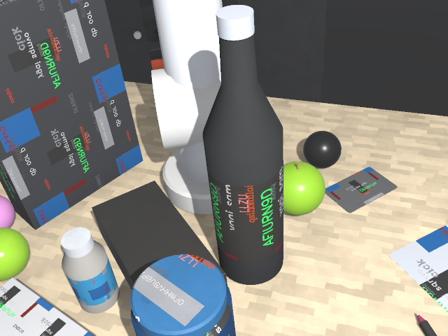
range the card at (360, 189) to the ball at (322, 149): 7.4 cm
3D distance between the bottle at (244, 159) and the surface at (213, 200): 7.8 cm
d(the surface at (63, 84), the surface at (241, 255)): 29.7 cm
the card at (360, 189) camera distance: 64.4 cm
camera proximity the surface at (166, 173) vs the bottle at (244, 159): the bottle at (244, 159)
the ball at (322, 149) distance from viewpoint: 64.9 cm
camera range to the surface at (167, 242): 53.3 cm
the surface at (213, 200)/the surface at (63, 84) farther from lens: the surface at (63, 84)
